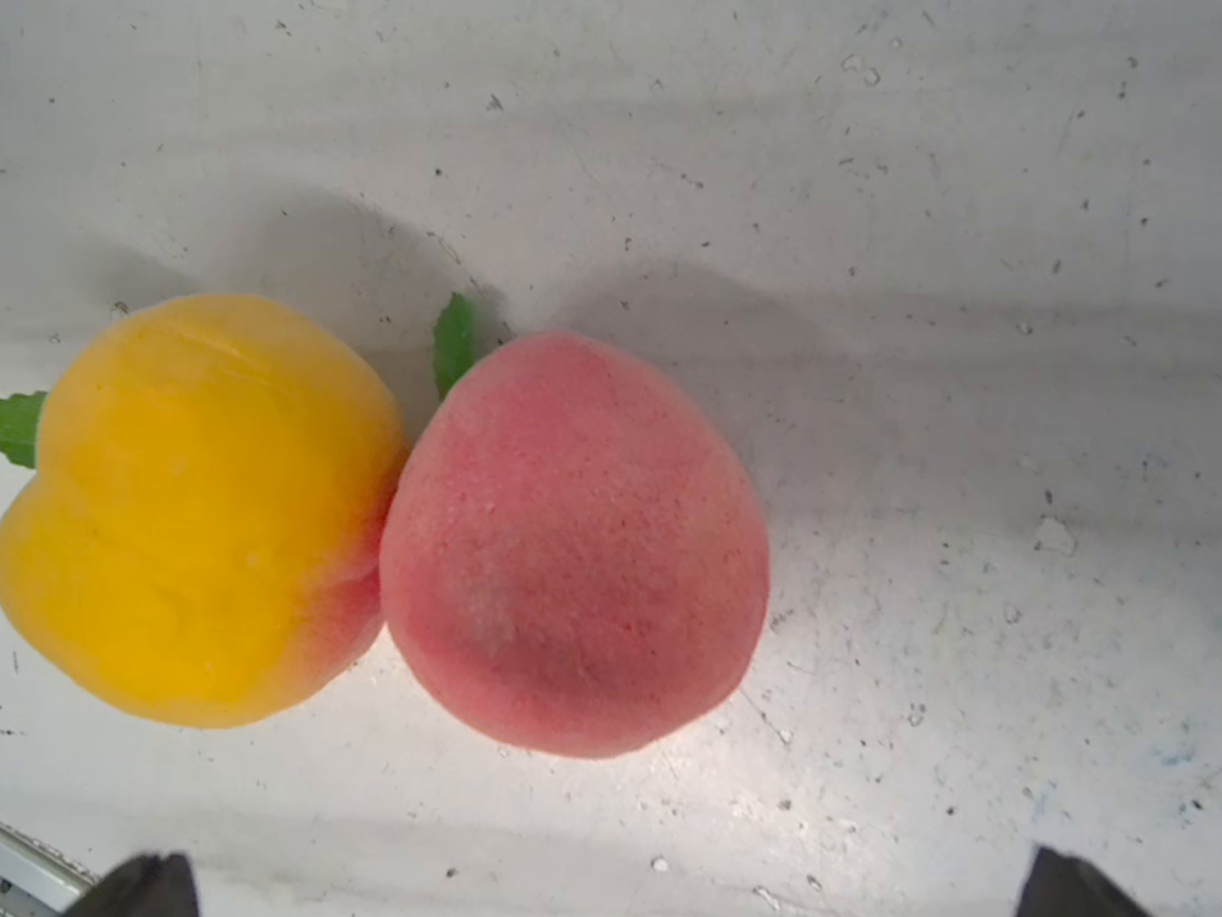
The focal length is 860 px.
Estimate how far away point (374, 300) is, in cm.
21.5
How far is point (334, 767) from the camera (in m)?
0.222
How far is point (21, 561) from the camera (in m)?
0.159
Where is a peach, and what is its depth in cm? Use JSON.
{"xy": [575, 534], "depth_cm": 14.0}
